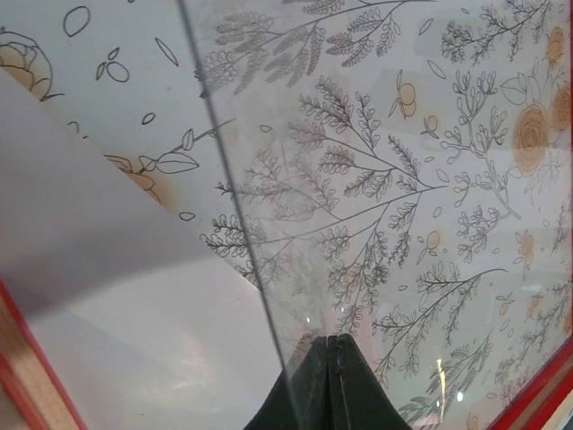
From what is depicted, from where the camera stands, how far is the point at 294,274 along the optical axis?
143 mm

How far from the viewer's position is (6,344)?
96 millimetres

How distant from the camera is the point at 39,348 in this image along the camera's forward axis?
105mm

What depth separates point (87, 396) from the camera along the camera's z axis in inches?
4.50

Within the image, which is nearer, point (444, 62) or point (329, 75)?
point (329, 75)

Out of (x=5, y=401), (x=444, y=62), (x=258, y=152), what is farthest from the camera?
(x=444, y=62)

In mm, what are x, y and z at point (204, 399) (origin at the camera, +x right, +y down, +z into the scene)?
(-27, 62, 132)

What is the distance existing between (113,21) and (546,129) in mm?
234

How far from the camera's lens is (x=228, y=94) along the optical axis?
0.121 metres

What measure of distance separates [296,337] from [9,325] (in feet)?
0.290

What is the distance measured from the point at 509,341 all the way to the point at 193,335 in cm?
21.1

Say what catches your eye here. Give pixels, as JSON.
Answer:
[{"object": "clear pane", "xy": [439, 179]}]

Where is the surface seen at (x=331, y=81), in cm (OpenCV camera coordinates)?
(1.7, -4.8, 13.8)

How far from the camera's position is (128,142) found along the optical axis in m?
0.109

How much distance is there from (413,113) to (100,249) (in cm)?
12.8

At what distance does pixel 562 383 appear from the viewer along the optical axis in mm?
256

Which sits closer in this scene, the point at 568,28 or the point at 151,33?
the point at 151,33

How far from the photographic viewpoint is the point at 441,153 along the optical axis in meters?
0.175
